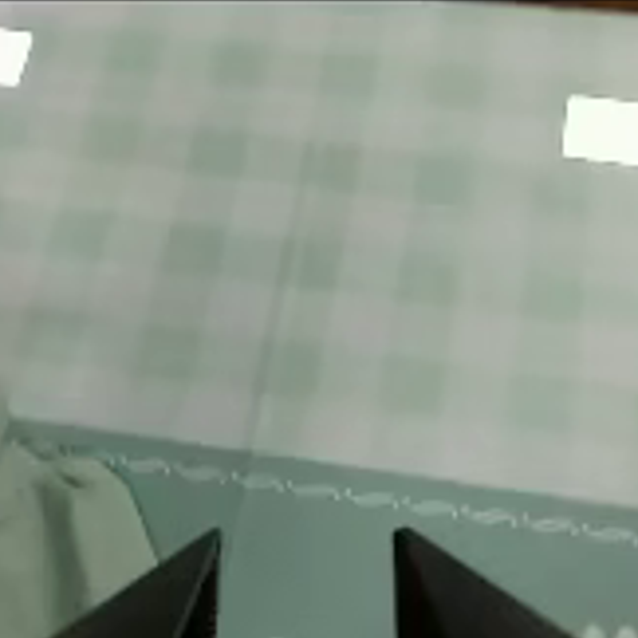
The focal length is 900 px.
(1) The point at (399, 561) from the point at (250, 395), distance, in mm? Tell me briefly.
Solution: The distance is about 398 mm.
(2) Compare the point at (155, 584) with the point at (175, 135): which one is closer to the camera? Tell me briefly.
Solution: The point at (155, 584).
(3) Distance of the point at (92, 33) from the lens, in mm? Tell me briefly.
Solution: It's roughly 688 mm from the lens.
